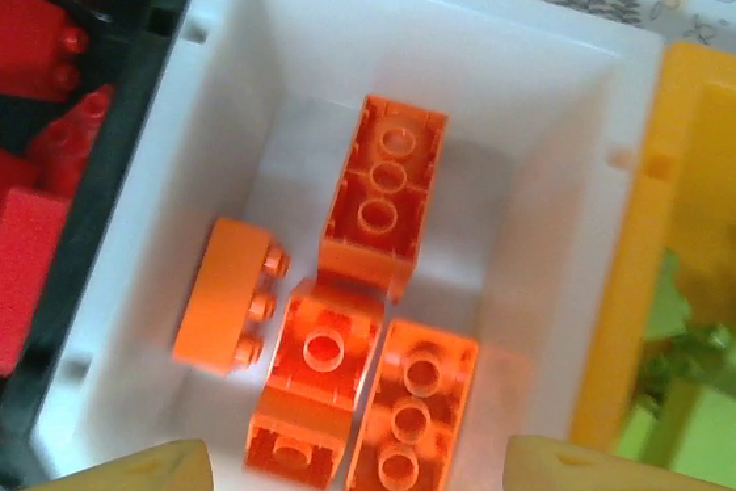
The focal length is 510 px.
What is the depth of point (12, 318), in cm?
13.5
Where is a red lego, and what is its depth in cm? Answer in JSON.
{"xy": [12, 40], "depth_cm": 18.4}
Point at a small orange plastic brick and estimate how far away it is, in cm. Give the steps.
Pixel: (403, 456)
Opposite edges: (366, 408), (456, 432)
Size in pixels = √((456 − 366)² + (432 − 408)²) = 93 px
Actual size ≈ 3.1 cm
Distance from the camera = focal length × actual size / size in pixels = 510 × 3.1 / 93 = 17.0 cm
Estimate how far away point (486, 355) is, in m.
0.169
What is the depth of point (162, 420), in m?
0.180
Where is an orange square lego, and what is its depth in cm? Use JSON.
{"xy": [370, 240], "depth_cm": 16.9}
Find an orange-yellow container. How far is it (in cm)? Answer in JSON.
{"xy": [699, 191], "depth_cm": 18.1}
